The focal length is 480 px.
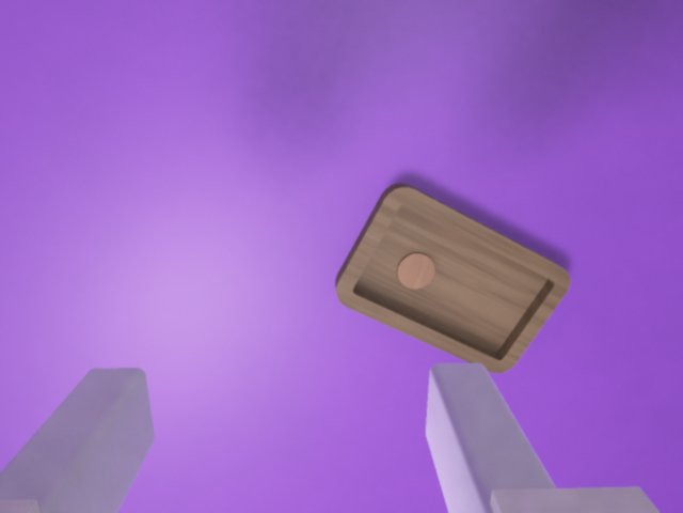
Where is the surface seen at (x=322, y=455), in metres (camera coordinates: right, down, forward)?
(-0.011, 0.112, 0.267)

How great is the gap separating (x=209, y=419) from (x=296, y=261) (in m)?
0.10

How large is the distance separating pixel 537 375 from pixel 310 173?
0.540 feet

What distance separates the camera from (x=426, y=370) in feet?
0.83

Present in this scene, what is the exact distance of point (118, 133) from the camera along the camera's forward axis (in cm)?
20.3

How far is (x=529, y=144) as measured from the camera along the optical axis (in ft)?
0.71

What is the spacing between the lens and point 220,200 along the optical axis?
0.22 meters

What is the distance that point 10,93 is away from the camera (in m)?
0.20

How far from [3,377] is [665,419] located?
1.182 ft

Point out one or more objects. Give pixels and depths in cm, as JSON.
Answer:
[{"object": "coin", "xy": [415, 270], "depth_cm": 22.8}, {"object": "tray", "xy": [466, 286], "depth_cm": 23.5}]

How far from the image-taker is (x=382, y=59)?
0.20 metres

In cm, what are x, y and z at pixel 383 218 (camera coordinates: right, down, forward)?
(1.9, -1.7, 21.3)

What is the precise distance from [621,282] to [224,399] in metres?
0.21

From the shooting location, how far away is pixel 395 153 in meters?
0.21

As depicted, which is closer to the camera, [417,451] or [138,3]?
[138,3]

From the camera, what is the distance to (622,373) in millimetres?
262

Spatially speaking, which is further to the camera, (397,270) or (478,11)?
(397,270)
